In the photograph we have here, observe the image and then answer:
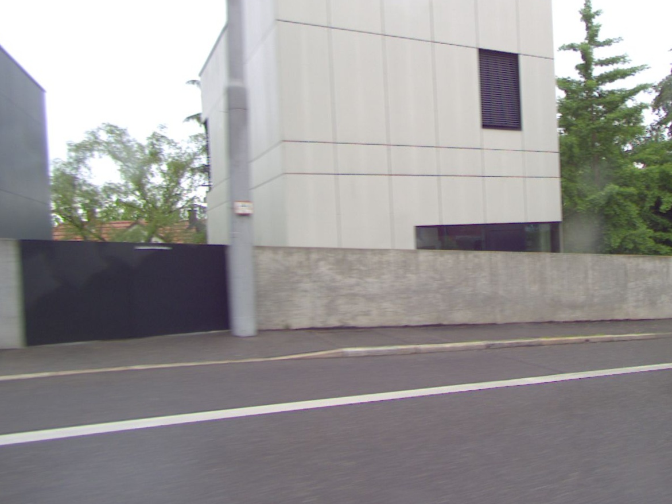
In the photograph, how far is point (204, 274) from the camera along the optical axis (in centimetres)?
901

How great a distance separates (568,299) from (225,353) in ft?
24.2

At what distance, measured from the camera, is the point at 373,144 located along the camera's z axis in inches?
467

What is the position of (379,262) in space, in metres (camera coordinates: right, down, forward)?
(0.78, 0.18, 10.04)

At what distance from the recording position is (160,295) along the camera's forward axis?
8696mm

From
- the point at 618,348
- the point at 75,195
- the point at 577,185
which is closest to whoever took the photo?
the point at 618,348

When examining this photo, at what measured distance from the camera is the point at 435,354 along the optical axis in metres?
8.02

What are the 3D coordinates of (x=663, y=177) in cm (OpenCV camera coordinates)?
(967, -212, 1567)

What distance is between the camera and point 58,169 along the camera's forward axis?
82.4 feet

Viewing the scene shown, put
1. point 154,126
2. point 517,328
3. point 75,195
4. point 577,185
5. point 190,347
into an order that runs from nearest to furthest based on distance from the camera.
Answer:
point 190,347 → point 517,328 → point 577,185 → point 75,195 → point 154,126

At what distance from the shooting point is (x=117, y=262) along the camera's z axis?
28.0 ft

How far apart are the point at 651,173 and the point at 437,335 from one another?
32.7ft

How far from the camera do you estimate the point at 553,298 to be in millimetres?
11580

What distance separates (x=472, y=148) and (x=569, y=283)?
3663 millimetres

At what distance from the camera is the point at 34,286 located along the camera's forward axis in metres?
8.10

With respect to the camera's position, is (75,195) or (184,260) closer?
(184,260)

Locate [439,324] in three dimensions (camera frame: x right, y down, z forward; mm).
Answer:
(1936, 1293, 10328)

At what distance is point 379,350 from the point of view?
26.6 ft

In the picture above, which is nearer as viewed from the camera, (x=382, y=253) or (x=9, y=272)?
(x=9, y=272)

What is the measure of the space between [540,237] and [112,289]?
31.3m

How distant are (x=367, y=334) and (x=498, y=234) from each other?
5527 mm

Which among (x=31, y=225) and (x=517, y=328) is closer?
(x=517, y=328)

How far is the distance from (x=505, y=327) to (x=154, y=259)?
5948mm
